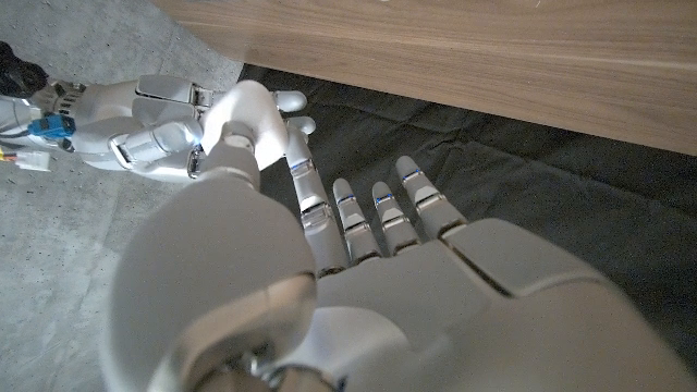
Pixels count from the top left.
Query: Could you figure out which of point (370, 114) and point (205, 35) is farther away? Reply in plain English.
Result: Between point (370, 114) and point (205, 35), the greater distance from the camera belongs to point (205, 35).
Query: distance from camera to point (589, 81)? Use inches. Reply in plain English.
Result: Seen from the camera, point (589, 81) lies at a depth of 11.3 inches.
Query: distance camera point (66, 338)
Use inches. Reply in plain English.
Result: Measured from the camera, point (66, 338) is 31.2 inches away.
Query: Could you estimate how far point (225, 77) is from the camera? Use inches. Reply in plain English.
Result: The z-distance from the camera to point (225, 77) is 35.8 inches.
Query: Can you tell me which is farther away, point (441, 71) or point (619, 59)? Reply in plain English.
Result: Given point (441, 71) and point (619, 59), the farther one from the lens is point (441, 71).
Query: Can you estimate how far point (441, 71) is from point (205, 35)? Use inches. Reply in plain English.
Result: The Euclidean distance from point (205, 35) to point (441, 71) measures 28.7 inches.
